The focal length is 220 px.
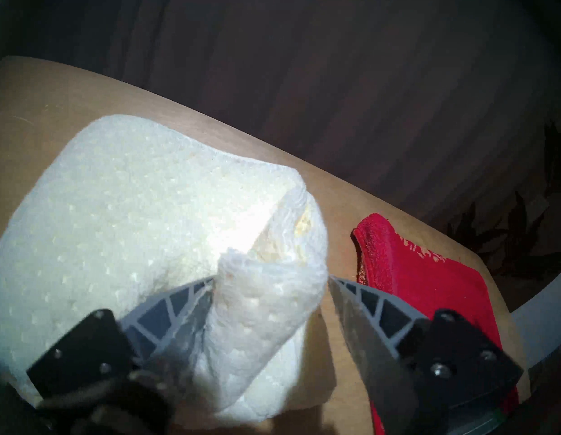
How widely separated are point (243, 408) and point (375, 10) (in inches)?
36.49

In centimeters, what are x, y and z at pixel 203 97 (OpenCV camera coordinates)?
(-28.5, -44.1, 76.8)

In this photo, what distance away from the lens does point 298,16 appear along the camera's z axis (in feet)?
1.937

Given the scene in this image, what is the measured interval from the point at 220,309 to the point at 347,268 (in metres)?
0.158

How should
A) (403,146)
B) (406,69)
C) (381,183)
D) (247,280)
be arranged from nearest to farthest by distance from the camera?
(247,280) < (406,69) < (403,146) < (381,183)

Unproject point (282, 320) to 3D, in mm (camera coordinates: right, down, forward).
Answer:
(1, 44, 92)

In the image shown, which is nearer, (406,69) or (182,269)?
(182,269)

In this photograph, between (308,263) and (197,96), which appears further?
(197,96)

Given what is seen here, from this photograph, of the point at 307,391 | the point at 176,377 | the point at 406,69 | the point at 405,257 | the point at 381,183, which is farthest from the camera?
the point at 381,183

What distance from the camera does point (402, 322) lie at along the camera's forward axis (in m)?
0.071

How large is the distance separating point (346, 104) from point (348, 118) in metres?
0.053

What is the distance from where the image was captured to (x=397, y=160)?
900 millimetres

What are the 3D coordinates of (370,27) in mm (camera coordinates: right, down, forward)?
(288, -604, 595)

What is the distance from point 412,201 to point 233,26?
3.424 ft

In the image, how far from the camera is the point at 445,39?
0.579 m

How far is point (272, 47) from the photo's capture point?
25.95 inches

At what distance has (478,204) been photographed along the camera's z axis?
102.6 centimetres

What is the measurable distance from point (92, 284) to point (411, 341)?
0.447 ft

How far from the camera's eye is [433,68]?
65.3 cm

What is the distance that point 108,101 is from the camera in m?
0.219

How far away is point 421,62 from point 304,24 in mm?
417

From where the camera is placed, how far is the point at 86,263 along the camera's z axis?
0.314 feet

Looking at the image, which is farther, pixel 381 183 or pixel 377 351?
pixel 381 183
